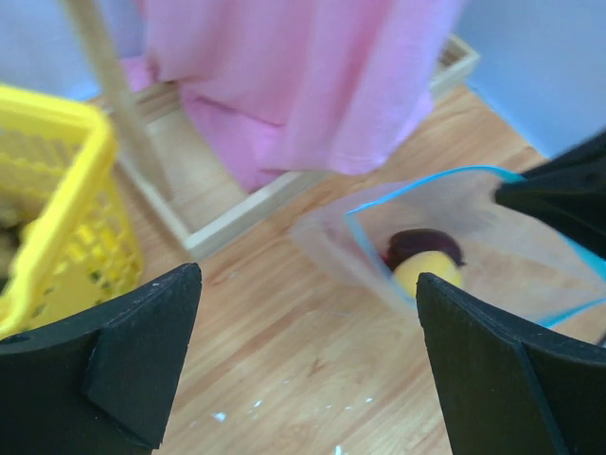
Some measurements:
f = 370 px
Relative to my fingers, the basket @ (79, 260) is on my left.
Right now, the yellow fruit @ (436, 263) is 245mm from the gripper tips.
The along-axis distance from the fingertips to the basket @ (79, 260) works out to 74mm.
